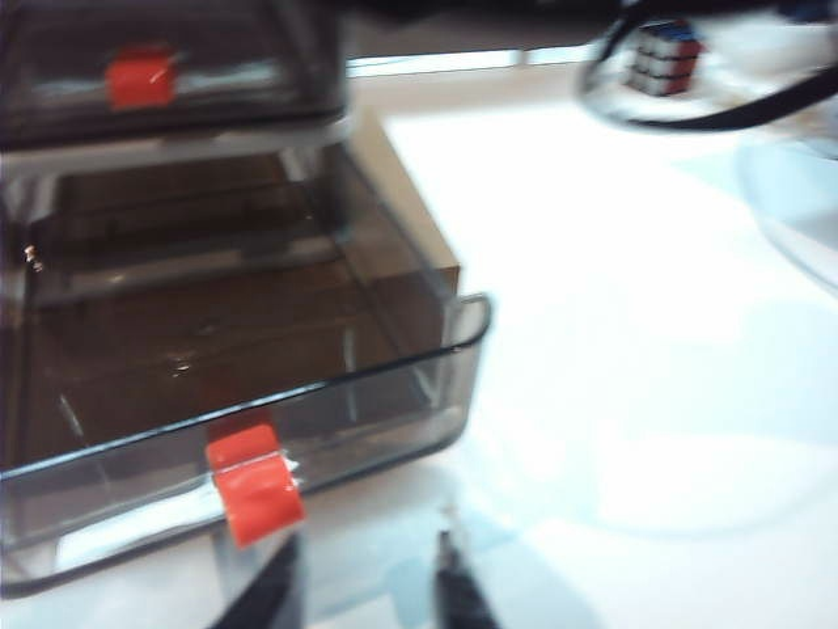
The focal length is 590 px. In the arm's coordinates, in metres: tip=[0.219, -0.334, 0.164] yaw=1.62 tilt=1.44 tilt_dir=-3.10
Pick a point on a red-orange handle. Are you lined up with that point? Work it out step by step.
Red-orange handle: at (257, 488)
Going straight down, the gripper lands: below the image
Error right in the image ~ -0.027 m
Error up in the image ~ 0.025 m
Image right, in the arm's axes = (cos(yaw), sin(yaw)) = (cos(1.62), sin(1.62)) = (-0.049, 0.999)
Image up, in the arm's axes = (-sin(yaw), cos(yaw)) = (-0.999, -0.049)
Move = error right * image right + error up * image up = -0.027 * (-0.049, 0.999) + 0.025 * (-0.999, -0.049) = (-0.024, -0.028) m
Target = tip + move = (0.219, -0.334) + (-0.024, -0.028) = (0.195, -0.362) m
Distance to move = sqrt((-0.024)**2 + (-0.028)**2) = 0.037 m
Lined up (within 0.02 m)? 0.037 >= 0.02, so no
